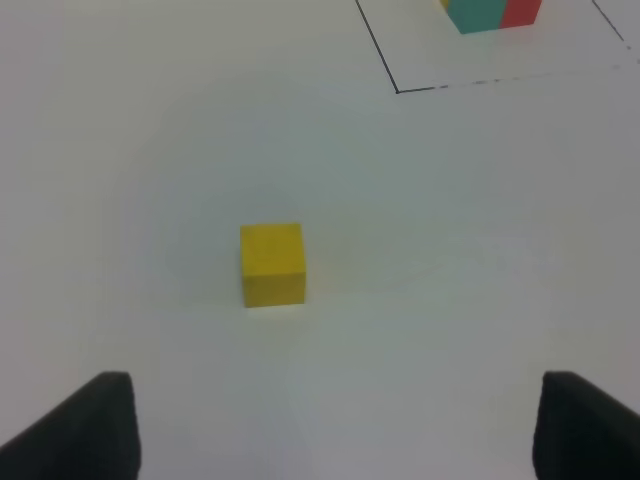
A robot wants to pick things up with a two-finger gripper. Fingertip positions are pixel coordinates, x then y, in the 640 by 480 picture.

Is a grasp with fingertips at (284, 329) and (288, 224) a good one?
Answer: Yes

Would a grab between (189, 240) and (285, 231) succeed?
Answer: No

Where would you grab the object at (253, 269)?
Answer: [[227, 277], [319, 271]]

